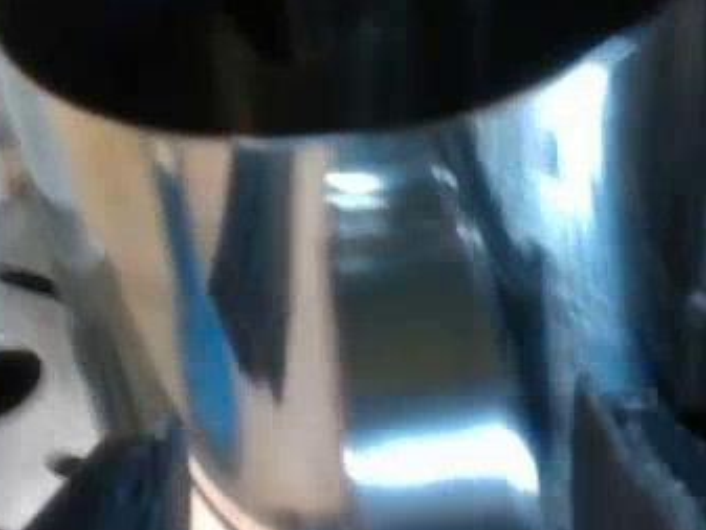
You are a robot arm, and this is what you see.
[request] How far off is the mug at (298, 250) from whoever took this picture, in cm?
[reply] Looking through the camera, the mug at (298, 250) is about 12.1 centimetres away.
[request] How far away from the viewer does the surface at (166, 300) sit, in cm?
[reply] The surface at (166, 300) sits 13.4 centimetres from the camera.
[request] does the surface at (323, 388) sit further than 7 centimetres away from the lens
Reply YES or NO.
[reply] YES
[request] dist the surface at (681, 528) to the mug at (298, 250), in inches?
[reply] The surface at (681, 528) and the mug at (298, 250) are 1.7 inches apart.
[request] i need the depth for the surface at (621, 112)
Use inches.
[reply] Seen from the camera, the surface at (621, 112) lies at a depth of 5.0 inches.
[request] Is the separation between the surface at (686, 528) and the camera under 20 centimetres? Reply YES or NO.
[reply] YES
